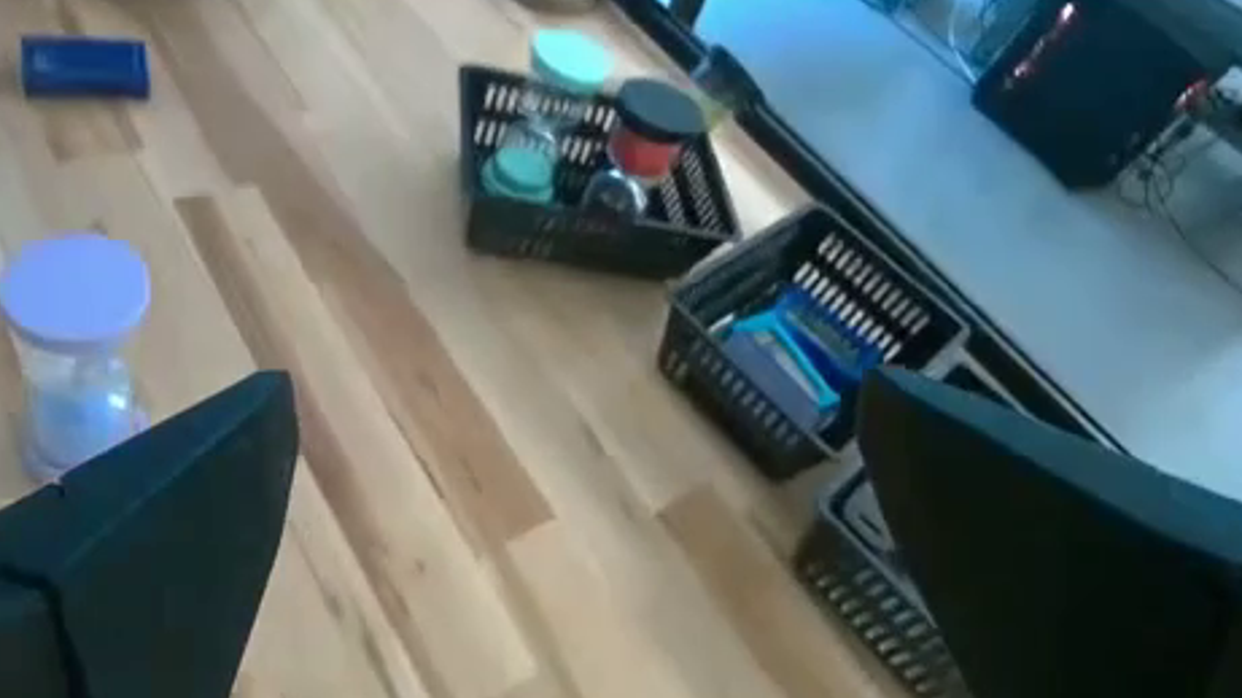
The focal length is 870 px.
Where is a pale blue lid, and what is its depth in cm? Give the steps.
Pixel: (569, 60)
Endpoints: (531, 43), (607, 77)
Size in pixels = sqrt((607 - 531)^2 + (77 - 43)^2) = 83 px
Real size: about 4.4 cm
Distance from the camera = focal length * real size / size in pixels = 870 * 4.4 / 83 = 46.1 cm
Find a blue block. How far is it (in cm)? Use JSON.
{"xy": [74, 66], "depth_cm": 46.3}
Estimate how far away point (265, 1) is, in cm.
58.2
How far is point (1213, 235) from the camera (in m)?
2.65
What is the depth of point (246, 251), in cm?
43.5
